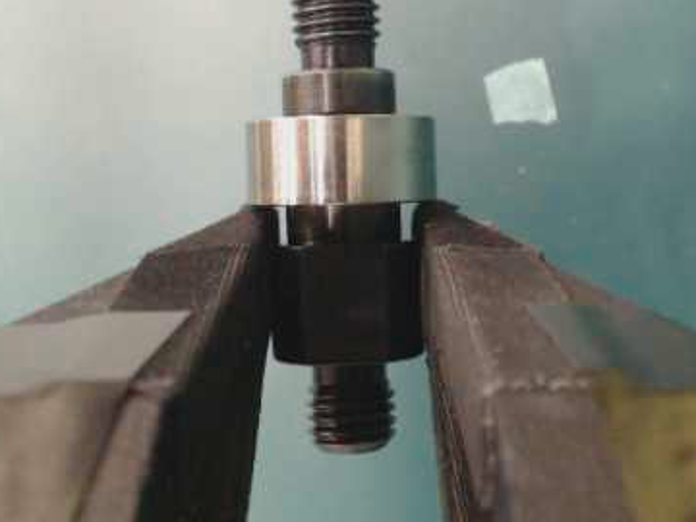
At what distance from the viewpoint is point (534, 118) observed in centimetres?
20.8

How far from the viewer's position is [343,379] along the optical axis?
0.491 ft

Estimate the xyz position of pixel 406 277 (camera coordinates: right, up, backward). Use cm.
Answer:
(0.7, -0.2, -14.5)

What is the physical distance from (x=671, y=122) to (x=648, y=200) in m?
0.013

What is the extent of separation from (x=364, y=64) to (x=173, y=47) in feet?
0.278

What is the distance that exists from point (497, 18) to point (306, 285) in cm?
8.7

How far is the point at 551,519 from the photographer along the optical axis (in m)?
0.066

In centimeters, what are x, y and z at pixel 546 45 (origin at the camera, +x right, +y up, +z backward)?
(3.3, 3.6, -20.9)

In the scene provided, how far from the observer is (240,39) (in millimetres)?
223

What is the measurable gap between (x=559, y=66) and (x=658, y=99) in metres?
0.017

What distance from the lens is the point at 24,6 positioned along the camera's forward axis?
0.235m

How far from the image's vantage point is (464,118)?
0.211 m

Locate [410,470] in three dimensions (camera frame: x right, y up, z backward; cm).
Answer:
(1.0, -3.3, -20.1)

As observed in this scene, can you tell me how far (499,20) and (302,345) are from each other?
0.090 metres

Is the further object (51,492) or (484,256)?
(484,256)

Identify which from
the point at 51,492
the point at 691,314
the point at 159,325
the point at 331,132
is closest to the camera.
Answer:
the point at 51,492

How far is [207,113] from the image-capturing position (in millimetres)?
222

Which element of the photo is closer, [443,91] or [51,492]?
[51,492]

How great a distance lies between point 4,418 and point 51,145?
16.2 centimetres

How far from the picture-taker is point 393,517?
0.655 ft

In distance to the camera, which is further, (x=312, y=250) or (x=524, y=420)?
(x=312, y=250)

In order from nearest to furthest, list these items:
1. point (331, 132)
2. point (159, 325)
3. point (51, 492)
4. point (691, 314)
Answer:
1. point (51, 492)
2. point (159, 325)
3. point (331, 132)
4. point (691, 314)

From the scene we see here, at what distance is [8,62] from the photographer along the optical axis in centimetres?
23.3
